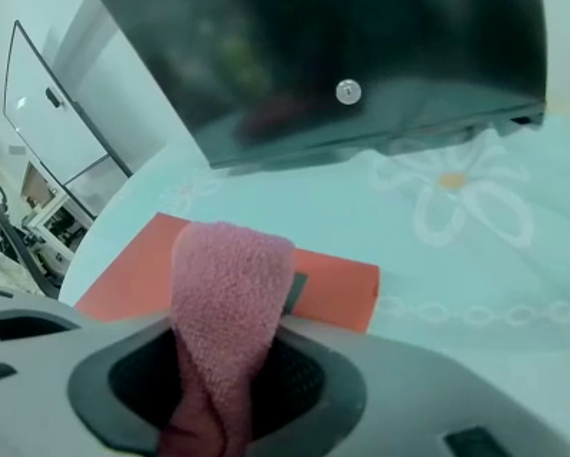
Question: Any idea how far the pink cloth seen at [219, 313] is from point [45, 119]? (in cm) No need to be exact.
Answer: That's roughly 155 cm.

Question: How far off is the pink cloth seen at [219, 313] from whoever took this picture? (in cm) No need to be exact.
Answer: The pink cloth seen at [219, 313] sits about 7 cm away.

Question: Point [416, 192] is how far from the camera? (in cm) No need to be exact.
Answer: 17 cm, roughly.

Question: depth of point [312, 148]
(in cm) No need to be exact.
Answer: It's roughly 22 cm from the lens.

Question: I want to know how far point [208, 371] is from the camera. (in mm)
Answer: About 70 mm from the camera.

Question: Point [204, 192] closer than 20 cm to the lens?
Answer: no

